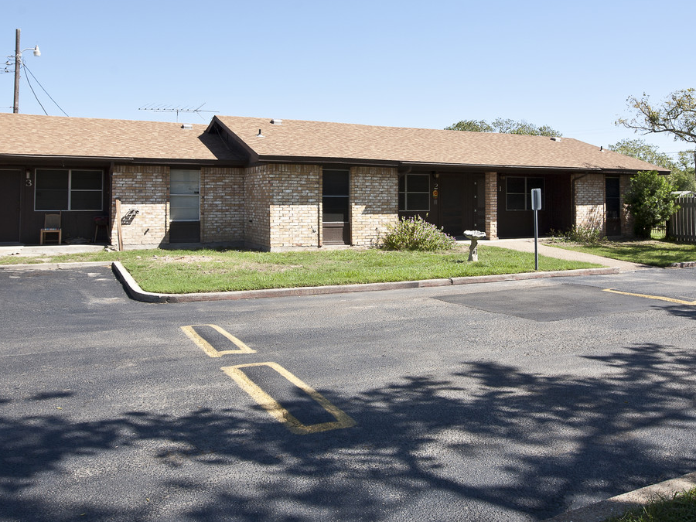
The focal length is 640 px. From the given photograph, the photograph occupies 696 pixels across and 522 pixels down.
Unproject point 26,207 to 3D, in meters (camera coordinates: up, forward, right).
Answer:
(1.71, 20.84, -10.31)

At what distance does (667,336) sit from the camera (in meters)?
8.14

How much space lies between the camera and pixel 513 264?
16215 millimetres

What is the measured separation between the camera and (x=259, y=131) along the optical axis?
70.7 feet

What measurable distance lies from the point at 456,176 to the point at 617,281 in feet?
35.6

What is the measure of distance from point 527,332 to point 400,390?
3.19 meters

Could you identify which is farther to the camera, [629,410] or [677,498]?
[629,410]

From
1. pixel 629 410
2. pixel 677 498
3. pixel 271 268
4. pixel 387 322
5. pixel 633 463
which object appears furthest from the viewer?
pixel 271 268

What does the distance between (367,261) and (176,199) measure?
312 inches

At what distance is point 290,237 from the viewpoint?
64.3 feet

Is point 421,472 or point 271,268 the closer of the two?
point 421,472

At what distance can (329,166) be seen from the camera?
2037 cm

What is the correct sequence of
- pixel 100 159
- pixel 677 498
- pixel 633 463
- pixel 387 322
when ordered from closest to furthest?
pixel 677 498, pixel 633 463, pixel 387 322, pixel 100 159

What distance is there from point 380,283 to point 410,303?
2179 millimetres

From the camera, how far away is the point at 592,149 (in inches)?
1119

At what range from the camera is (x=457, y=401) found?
5.52m

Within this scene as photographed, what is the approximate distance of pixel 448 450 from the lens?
14.5 feet

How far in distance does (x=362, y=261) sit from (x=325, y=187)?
4664 millimetres

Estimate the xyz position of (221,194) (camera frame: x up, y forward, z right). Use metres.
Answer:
(2.22, 21.61, -4.23)

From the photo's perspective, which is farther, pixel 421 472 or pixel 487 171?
pixel 487 171

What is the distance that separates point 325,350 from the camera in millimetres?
7414

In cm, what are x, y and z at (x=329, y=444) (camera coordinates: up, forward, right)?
(-130, 455, -13)

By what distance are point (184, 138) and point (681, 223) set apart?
1863 centimetres
